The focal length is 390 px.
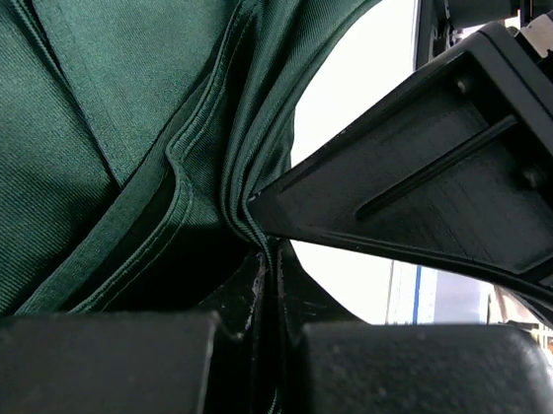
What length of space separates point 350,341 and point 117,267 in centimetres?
8.4

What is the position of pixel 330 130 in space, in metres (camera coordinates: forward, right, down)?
(0.208, 0.029, -0.041)

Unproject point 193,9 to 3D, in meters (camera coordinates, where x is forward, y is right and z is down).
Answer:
(0.123, -0.027, -0.064)

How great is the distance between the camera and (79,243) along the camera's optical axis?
94mm

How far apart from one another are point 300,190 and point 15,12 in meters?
0.084

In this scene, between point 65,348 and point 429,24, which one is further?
point 429,24

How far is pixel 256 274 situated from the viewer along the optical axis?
0.109 m

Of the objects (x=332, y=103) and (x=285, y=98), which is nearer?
(x=285, y=98)

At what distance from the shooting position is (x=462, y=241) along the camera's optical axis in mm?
109

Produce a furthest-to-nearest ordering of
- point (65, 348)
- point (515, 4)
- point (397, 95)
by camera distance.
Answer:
point (515, 4)
point (397, 95)
point (65, 348)

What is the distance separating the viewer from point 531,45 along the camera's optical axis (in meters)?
0.094

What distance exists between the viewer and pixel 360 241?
0.115 m

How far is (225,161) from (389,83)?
198mm

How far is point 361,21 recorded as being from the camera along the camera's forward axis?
239 millimetres

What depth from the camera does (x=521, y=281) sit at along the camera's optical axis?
0.099 metres

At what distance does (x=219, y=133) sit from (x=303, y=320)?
77 mm

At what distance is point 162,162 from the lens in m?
0.114

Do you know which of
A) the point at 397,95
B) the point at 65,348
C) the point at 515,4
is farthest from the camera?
the point at 515,4

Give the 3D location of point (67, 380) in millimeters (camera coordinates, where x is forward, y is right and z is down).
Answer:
(32, -17, 15)

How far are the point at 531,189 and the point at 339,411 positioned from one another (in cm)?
10.0

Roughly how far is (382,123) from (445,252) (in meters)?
0.041

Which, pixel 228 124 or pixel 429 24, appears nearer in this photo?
pixel 228 124

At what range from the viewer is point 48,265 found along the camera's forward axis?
3.54 inches
